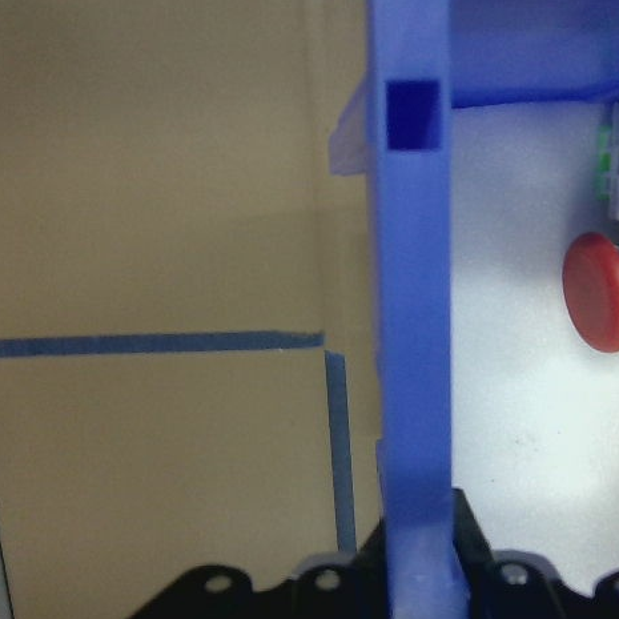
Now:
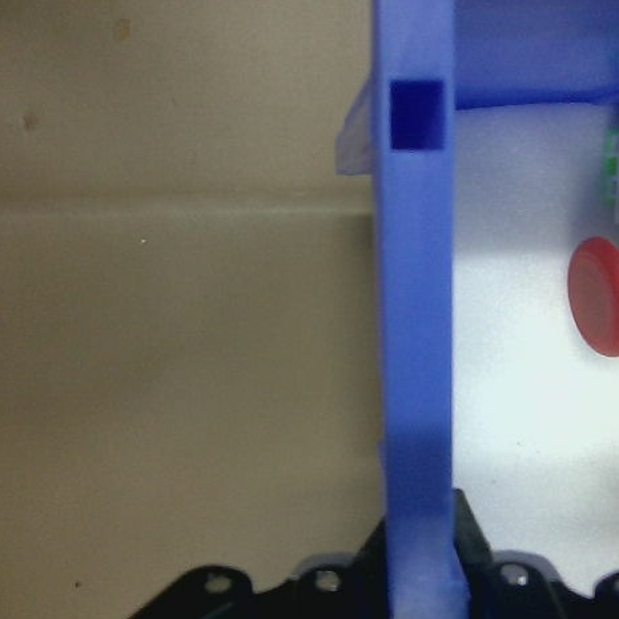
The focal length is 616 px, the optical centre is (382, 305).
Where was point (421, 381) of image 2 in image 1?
moved
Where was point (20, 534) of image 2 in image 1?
out of view
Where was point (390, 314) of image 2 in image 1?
moved
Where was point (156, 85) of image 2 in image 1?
out of view
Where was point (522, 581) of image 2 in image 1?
on the gripper
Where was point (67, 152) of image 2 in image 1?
out of view
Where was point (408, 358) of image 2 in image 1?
moved
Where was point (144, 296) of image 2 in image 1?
out of view
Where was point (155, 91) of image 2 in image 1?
out of view
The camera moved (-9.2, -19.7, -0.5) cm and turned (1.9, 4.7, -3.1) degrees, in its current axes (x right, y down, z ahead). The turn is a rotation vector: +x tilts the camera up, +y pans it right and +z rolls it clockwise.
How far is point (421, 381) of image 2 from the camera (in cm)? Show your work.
In image 1: it moved, so can't triangulate
Estimated depth ≈ 10.4 cm
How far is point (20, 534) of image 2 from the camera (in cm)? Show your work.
In image 1: out of view, so can't triangulate
Estimated depth ≈ 28.0 cm
